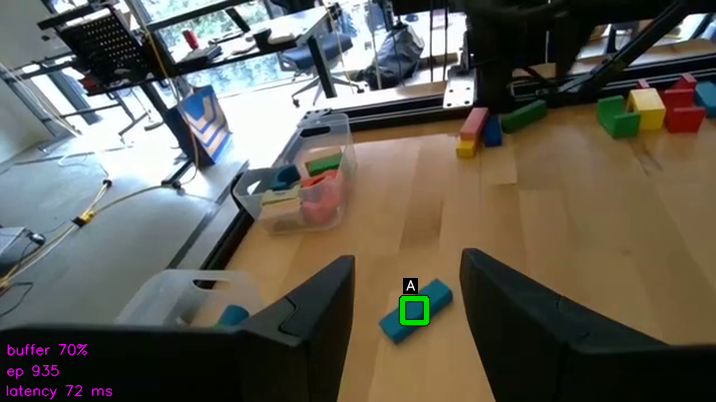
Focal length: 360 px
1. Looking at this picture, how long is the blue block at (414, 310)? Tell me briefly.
close to 7.8 cm
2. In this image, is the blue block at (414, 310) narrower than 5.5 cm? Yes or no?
yes
